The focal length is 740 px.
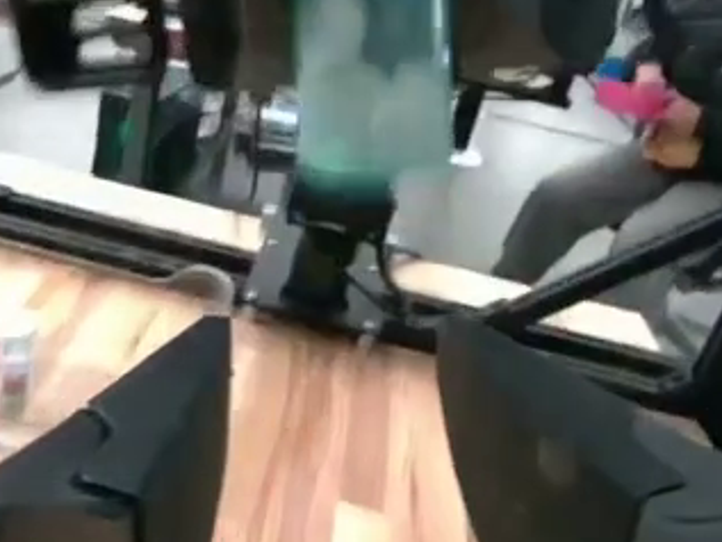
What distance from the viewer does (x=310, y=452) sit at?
542 mm

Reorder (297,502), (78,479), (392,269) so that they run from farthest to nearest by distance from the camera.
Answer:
1. (392,269)
2. (297,502)
3. (78,479)

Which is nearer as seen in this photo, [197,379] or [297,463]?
[197,379]

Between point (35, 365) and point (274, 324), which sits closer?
point (35, 365)

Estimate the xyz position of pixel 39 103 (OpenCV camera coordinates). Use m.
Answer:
(-1.492, -0.775, 3.242)

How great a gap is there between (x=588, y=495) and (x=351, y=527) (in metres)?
0.448

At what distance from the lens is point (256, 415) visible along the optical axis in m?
0.557

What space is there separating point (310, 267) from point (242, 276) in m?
0.081

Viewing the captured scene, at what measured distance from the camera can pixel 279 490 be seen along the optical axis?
501mm

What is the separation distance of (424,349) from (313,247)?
0.458 feet

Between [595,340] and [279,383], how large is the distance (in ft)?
1.079

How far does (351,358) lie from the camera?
2.140 ft

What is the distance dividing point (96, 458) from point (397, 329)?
0.619 meters

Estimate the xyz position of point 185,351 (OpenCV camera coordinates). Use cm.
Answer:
(-2.2, 1.0, 9.0)

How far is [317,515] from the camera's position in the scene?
0.492m

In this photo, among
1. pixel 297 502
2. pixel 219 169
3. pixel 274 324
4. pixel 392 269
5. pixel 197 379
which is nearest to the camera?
pixel 197 379

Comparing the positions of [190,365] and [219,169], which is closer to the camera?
[190,365]

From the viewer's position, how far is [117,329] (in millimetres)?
601

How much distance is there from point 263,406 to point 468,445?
1.601 feet

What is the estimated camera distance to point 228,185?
8.797 ft

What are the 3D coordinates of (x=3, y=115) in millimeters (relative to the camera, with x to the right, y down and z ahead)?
(-1571, -683, 3051)

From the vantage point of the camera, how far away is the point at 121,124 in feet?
6.710

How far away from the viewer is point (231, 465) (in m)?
0.508
